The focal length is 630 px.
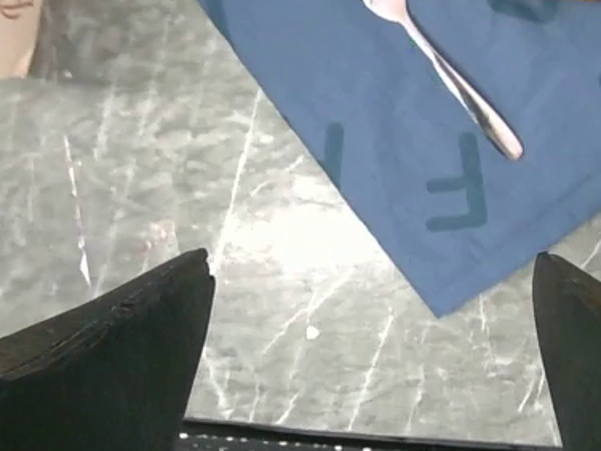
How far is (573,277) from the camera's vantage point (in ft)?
0.392

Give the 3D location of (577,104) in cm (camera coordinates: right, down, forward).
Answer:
(15.7, -6.8, 33.7)

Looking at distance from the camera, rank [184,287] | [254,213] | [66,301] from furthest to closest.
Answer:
[66,301]
[254,213]
[184,287]

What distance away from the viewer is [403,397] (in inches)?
16.75

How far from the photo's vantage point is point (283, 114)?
1.287 feet

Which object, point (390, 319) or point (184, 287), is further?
point (390, 319)

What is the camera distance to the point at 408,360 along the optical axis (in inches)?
16.44

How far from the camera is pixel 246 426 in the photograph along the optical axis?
0.476 meters

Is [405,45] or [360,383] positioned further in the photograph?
[360,383]

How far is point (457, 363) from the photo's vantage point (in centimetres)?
40.6

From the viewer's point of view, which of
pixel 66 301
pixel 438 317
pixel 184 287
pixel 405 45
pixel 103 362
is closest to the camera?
pixel 103 362

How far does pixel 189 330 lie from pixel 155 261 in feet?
1.105

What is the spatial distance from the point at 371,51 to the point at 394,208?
0.095 meters

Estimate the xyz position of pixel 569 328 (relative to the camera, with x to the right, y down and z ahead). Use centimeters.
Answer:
(5.0, 1.9, 11.2)

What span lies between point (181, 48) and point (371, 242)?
17.7 cm

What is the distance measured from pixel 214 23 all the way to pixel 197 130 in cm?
7.3

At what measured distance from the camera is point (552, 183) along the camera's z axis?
0.352 metres

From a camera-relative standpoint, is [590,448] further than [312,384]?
No

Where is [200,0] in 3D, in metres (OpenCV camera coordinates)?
(-0.062, -0.141, 0.397)

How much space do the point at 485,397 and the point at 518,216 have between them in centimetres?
12.6

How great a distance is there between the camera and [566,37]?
0.329 m

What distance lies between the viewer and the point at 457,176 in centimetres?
36.8
